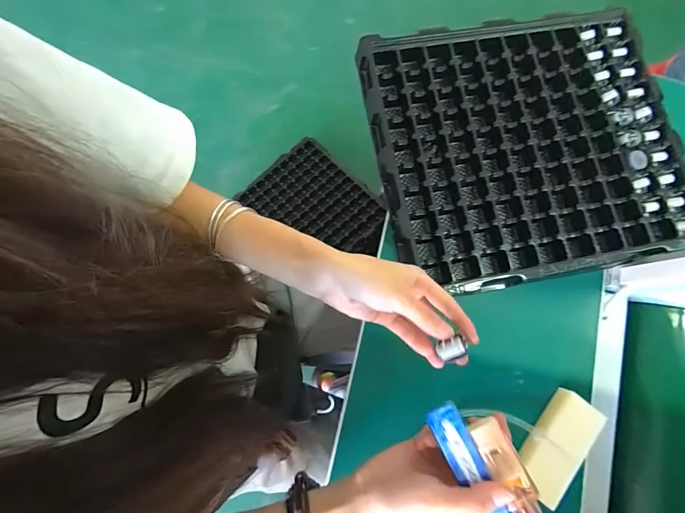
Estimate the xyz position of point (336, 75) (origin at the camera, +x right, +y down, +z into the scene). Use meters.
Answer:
(-0.018, -0.672, 1.292)

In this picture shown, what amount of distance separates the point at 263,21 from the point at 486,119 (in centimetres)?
122.2

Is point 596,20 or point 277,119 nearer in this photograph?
point 596,20

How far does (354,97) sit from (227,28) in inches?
22.89

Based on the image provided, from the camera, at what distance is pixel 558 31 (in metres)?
0.480

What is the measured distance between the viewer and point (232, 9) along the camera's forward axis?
1.352 metres

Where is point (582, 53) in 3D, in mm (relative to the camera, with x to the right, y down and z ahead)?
(339, -287, 482)

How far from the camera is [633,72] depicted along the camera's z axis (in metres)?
0.475

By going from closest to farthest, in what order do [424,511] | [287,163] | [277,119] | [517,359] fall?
1. [424,511]
2. [517,359]
3. [287,163]
4. [277,119]

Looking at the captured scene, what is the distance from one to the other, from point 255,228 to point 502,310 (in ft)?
1.096

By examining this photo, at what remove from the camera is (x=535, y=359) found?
1.411 ft

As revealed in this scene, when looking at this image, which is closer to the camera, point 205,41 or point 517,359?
point 517,359

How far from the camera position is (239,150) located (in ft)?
4.154

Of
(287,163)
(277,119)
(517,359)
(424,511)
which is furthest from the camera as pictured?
(277,119)

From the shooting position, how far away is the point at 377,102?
0.452 meters

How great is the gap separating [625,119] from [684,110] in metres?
0.148

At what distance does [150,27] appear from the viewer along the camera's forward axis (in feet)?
4.535

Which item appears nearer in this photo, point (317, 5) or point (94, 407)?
point (94, 407)

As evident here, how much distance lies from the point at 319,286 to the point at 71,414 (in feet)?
0.593

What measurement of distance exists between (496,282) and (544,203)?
12.8 cm

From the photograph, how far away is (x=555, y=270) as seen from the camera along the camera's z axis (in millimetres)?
415

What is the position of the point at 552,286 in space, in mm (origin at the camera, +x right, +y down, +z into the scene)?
(277, 40, 453)

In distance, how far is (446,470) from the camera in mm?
272
